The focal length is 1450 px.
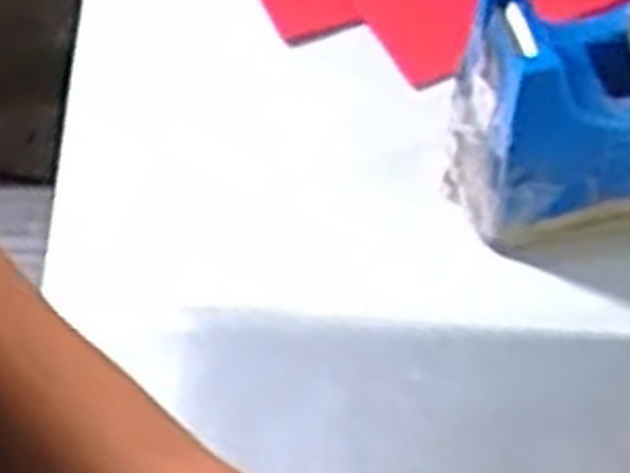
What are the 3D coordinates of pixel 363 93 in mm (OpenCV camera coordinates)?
(19, -57, 578)

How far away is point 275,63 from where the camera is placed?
595 millimetres

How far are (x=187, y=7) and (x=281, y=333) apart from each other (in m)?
0.177

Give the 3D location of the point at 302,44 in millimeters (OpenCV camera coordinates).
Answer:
(-5, -79, 596)

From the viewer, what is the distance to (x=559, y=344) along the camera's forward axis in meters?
0.497

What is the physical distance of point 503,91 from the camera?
1.575ft

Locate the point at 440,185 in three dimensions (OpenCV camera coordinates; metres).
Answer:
(0.047, -0.019, 0.546)

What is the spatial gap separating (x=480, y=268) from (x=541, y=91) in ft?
0.263

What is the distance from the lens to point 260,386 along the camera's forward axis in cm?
50.1

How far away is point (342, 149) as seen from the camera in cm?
57.0

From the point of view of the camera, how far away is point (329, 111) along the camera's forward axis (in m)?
0.579

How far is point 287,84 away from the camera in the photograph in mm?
591

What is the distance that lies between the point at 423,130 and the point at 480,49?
0.216ft

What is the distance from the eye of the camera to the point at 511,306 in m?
0.511

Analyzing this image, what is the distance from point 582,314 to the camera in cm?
50.6
